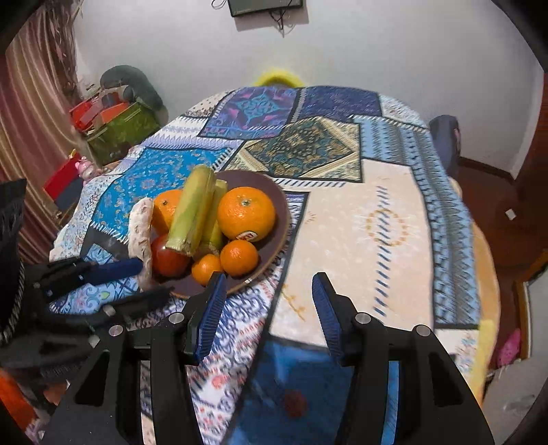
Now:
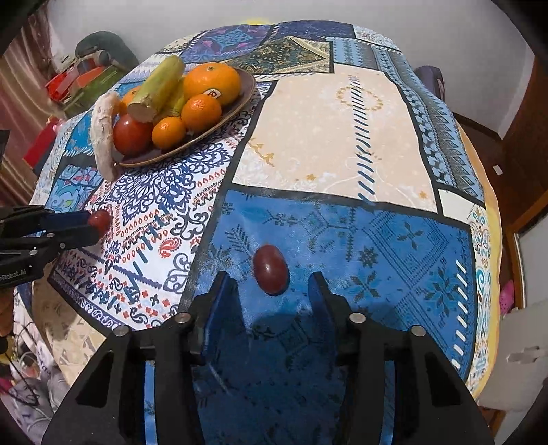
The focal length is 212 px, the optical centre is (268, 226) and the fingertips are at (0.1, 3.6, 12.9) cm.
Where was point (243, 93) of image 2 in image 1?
[276, 222]
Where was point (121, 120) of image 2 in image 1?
[158, 241]
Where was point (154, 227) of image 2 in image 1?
[205, 363]
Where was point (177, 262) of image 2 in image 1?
[227, 392]
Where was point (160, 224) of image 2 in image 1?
[210, 361]
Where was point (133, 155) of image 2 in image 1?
[172, 277]
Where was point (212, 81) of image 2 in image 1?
[248, 221]
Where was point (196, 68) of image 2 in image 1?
[230, 194]
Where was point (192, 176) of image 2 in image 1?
[235, 323]
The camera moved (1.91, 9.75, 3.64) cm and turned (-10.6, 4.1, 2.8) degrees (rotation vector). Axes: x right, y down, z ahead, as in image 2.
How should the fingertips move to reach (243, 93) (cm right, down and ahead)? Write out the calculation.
In image 1: (276, 222)
Lens distortion: too large to triangulate
Estimated depth ≈ 18.9 cm
Right of the camera ≈ -2.6 cm
Down from the camera ≈ -14.0 cm
From the fingertips = (right, down, depth) - fingertips = (-2.6, -14.0, 18.9) - (0.1, 3.6, 12.9) = (-2.7, -17.6, 6.0) cm
If I closed now, would that point be between the fingertips? no
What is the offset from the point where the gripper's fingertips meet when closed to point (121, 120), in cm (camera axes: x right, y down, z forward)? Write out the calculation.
In image 1: (158, 241)
Lens distortion: too large to triangulate
Estimated depth ≈ 15.7 cm
Right of the camera ≈ -15.1 cm
Down from the camera ≈ -10.9 cm
From the fingertips = (right, down, depth) - fingertips = (-15.1, -10.9, 15.7) - (0.1, 3.6, 12.9) = (-15.2, -14.5, 2.8) cm
If I closed now, would that point be between the fingertips? no
